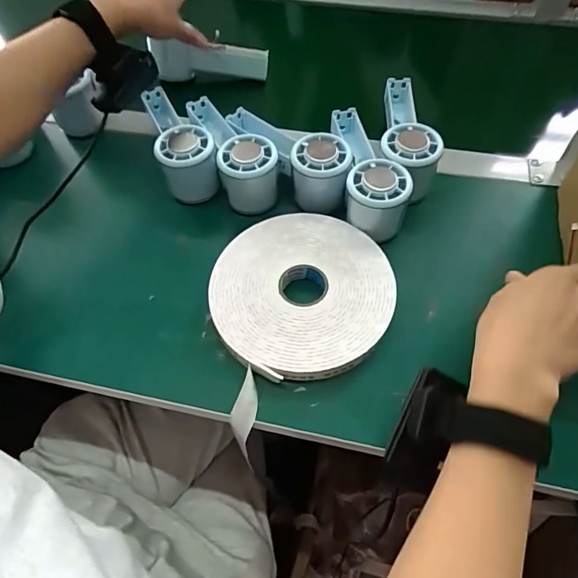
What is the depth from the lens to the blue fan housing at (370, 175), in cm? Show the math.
Opposite edges: (355, 108), (379, 243)
Real size parallel to the image plane ≈ 13.7 cm
Apparent size = √((379 − 355)² + (243 − 108)²) = 137 px
Focal length ≈ 440 px
Distance from the camera = focal length × real size / apparent size = 440 × 13.7 / 137 = 44.0 cm
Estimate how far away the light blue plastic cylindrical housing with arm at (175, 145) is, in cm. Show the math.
Opposite edges: (157, 86), (207, 201)
Real size parallel to the image plane ≈ 13.5 cm
Apparent size = √((207 − 157)² + (201 − 86)²) = 125 px
Distance from the camera = focal length × real size / apparent size = 440 × 13.5 / 125 = 47.5 cm
